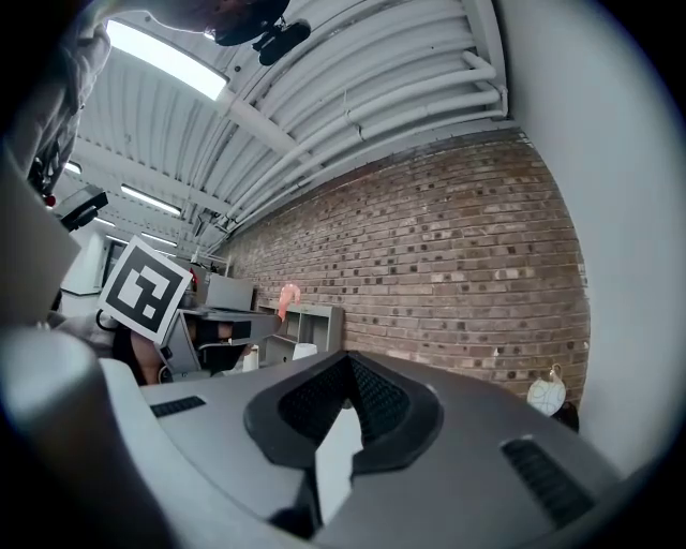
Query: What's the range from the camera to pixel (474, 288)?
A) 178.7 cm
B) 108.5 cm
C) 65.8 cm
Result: C
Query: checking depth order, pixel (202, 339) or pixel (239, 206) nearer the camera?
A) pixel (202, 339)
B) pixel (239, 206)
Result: A
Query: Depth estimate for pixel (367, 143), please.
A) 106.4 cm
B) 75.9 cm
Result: A
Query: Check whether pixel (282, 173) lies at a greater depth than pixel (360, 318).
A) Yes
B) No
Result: A
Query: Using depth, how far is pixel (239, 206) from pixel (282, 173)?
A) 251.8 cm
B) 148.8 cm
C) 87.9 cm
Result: C
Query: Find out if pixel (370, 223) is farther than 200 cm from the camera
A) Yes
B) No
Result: B
